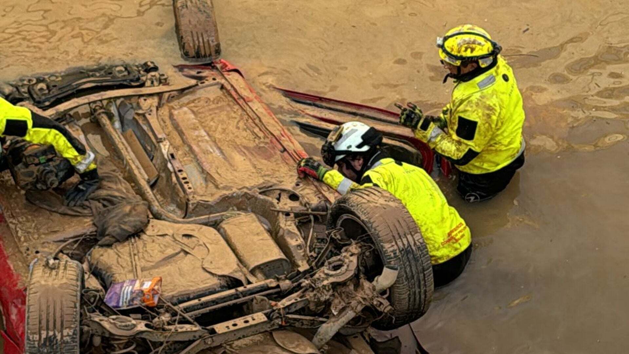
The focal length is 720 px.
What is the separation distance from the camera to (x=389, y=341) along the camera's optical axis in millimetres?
5582

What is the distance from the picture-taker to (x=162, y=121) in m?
6.84

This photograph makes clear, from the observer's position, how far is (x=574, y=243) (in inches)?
258

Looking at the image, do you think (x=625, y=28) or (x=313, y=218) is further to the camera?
(x=625, y=28)

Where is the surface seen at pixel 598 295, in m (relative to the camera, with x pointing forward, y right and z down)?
(6.07, 2.39, 1.00)

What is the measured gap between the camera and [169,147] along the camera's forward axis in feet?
21.0

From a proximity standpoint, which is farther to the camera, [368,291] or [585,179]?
[585,179]

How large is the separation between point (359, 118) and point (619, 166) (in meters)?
2.69

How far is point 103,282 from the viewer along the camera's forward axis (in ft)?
16.9

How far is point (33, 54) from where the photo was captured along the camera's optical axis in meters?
8.73

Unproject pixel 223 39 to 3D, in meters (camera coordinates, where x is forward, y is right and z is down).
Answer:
(9.25, -1.16, -1.76)

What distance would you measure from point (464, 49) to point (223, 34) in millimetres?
3920

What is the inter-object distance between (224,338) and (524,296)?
9.27ft

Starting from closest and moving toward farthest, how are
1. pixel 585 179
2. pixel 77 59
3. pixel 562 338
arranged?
pixel 562 338 → pixel 585 179 → pixel 77 59

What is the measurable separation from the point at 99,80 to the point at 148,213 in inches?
88.2

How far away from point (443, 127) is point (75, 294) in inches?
161

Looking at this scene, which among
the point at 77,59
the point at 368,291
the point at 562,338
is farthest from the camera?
the point at 77,59

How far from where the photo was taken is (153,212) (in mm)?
5879

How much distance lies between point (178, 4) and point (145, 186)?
3.25 meters

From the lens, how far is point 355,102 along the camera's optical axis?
8.29 metres

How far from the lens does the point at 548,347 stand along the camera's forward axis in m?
5.74

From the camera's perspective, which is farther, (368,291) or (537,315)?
(537,315)

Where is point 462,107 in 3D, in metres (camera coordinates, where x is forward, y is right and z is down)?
(6.57, 1.35, -0.63)
